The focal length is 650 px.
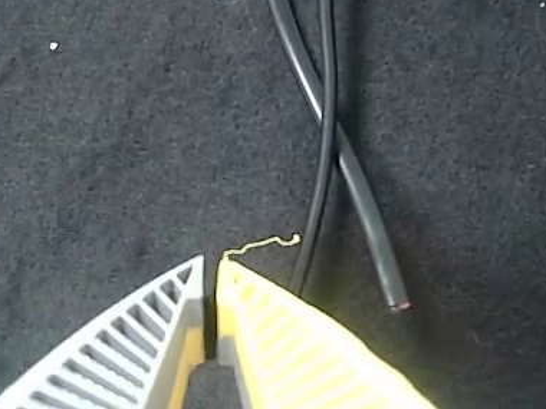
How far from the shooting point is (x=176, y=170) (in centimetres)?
16.0

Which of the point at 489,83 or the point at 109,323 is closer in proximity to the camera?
the point at 109,323

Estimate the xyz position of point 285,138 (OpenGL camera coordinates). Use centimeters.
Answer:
(0.3, 1.6, -15.4)

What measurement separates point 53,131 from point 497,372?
0.120 meters

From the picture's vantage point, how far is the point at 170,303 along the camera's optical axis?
0.378ft

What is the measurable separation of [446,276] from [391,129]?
1.34 inches

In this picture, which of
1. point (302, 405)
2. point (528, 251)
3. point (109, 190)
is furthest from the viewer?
point (109, 190)

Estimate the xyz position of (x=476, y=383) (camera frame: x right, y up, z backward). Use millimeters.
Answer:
(42, -37, -142)

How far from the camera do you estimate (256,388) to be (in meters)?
0.098

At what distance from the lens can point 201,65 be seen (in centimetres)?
16.0

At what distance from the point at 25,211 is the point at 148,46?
0.178ft

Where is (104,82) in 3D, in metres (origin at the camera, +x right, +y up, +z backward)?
(-0.044, 0.032, -0.166)

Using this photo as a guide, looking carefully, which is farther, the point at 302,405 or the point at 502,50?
the point at 502,50

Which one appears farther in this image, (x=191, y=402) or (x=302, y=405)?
(x=191, y=402)

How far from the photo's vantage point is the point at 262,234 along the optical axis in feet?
0.508

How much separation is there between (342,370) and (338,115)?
2.73 inches

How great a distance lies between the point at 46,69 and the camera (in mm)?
170

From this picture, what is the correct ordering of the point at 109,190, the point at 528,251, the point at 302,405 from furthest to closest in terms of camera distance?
the point at 109,190 > the point at 528,251 > the point at 302,405

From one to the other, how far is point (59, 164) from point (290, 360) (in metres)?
0.094

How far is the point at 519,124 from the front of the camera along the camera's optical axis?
141 mm

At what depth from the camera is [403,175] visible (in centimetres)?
14.6

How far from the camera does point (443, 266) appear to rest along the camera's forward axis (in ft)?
0.472

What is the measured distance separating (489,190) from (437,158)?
0.013 m
